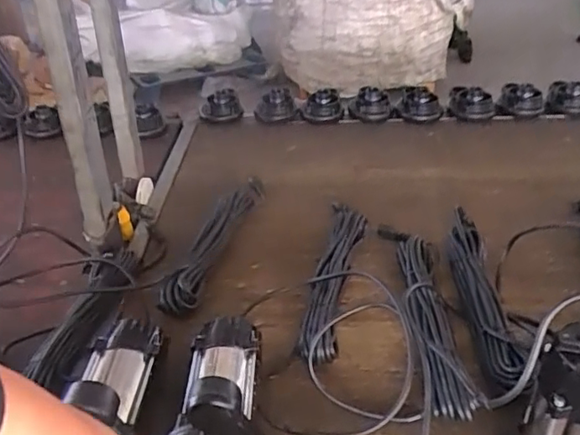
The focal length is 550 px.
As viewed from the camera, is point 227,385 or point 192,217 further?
point 192,217

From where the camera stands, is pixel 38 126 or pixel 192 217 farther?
pixel 38 126

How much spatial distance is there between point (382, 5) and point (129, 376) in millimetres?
2299

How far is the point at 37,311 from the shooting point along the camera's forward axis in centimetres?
80.6

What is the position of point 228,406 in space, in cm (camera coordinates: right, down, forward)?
(-6.1, 18.9, 55.1)

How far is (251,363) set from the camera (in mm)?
685

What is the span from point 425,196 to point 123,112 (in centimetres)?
66.2

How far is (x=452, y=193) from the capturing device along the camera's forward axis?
1.167m

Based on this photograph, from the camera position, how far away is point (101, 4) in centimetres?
97.2

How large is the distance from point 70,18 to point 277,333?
548 millimetres

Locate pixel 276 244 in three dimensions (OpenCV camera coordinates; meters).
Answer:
(-0.027, 0.054, 1.100)

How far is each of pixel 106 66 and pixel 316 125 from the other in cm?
54.8

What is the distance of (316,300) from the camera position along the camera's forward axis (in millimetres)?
831

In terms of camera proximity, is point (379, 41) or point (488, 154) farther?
point (379, 41)

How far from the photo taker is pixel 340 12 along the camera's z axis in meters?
2.539

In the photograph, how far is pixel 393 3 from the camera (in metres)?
2.573

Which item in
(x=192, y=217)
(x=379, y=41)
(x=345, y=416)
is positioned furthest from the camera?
(x=379, y=41)

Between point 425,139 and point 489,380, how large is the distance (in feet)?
2.309

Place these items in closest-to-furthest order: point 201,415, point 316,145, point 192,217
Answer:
point 201,415 < point 192,217 < point 316,145

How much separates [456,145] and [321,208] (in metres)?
0.366

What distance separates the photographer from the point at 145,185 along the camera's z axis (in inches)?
45.93

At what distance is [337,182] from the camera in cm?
120.5

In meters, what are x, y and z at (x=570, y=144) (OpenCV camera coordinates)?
(0.626, -0.164, 1.256)
